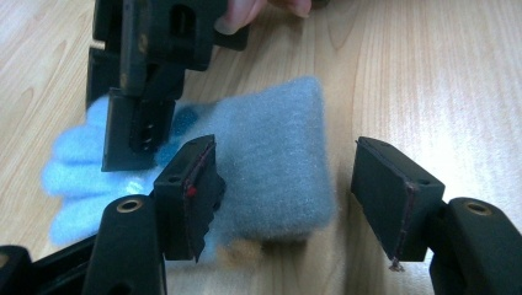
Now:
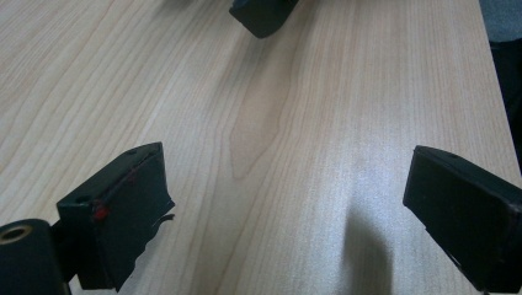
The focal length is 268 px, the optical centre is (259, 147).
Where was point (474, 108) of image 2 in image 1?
out of view
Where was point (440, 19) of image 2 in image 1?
out of view
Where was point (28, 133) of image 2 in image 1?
hidden
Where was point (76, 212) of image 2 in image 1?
on the gripper
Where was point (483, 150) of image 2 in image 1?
out of view
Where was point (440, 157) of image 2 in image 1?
on the gripper
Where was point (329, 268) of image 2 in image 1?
out of view
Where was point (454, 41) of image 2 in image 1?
out of view
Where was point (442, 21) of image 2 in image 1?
out of view
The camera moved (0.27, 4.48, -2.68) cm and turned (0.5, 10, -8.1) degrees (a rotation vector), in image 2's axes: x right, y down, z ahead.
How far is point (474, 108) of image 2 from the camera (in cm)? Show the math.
Same point in image 1: out of view, so can't triangulate
Estimated depth ≈ 14.1 cm
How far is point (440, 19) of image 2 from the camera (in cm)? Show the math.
Same point in image 1: out of view, so can't triangulate
Estimated depth ≈ 17.9 cm
